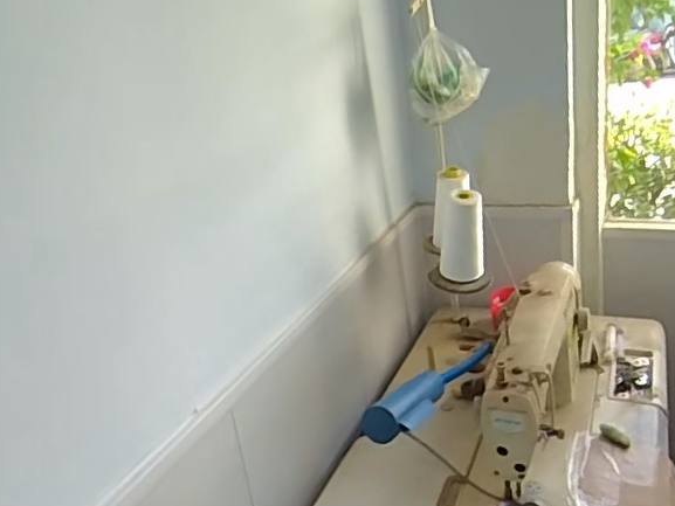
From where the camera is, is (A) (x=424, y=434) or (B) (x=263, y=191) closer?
(B) (x=263, y=191)

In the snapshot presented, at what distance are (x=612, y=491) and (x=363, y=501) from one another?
0.387 m

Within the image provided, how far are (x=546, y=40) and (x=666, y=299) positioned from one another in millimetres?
826

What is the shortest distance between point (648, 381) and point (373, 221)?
0.622 metres

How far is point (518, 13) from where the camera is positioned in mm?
1339

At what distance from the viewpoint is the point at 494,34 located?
1.374 metres

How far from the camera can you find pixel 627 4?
6.592ft

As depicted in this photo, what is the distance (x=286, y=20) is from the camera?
0.998m

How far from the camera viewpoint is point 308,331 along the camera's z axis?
1145 millimetres

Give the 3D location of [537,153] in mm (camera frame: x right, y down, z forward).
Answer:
(445, -221, 1430)

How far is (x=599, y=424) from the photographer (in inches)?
43.90

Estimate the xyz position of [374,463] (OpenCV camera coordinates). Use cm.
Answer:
(6.6, 36.5, 114.9)

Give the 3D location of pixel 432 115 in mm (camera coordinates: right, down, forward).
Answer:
(181, -264, 1242)

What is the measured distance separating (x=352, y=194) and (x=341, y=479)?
520 mm

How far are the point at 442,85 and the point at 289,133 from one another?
35.9 cm

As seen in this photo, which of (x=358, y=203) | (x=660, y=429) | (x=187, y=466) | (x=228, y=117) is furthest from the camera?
(x=358, y=203)

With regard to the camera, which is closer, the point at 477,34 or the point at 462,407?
the point at 462,407

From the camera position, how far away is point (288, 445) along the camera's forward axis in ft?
3.529

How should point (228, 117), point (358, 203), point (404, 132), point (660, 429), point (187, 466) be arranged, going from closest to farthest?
1. point (187, 466)
2. point (228, 117)
3. point (660, 429)
4. point (358, 203)
5. point (404, 132)

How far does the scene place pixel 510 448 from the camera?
3.022ft

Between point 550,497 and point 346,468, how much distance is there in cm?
34.7

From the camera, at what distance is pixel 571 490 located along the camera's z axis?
100.0cm

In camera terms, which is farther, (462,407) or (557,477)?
(462,407)
